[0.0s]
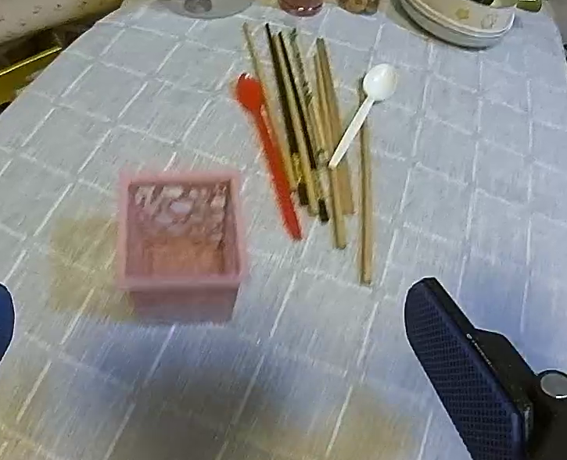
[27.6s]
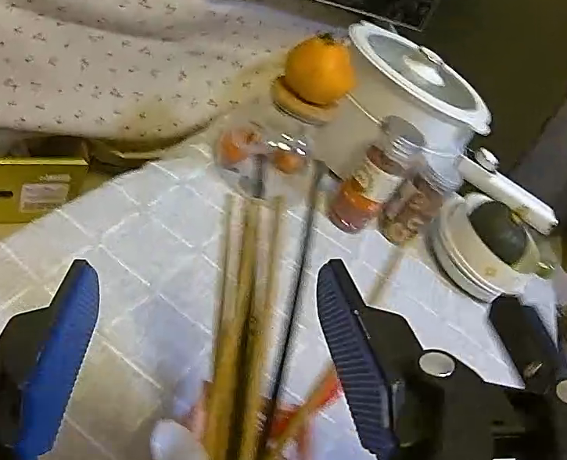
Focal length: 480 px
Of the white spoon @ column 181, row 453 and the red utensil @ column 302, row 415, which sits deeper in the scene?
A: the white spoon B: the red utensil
B: the red utensil
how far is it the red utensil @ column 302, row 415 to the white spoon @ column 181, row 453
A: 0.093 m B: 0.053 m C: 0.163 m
A: 0.093 m
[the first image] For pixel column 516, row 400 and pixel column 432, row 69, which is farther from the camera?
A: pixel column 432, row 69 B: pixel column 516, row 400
A: pixel column 432, row 69
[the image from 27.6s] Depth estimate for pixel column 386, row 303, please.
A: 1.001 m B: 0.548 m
B: 0.548 m
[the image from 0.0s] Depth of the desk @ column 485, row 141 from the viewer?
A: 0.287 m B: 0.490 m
B: 0.490 m
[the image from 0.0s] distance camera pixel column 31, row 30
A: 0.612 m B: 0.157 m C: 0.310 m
A: 0.612 m
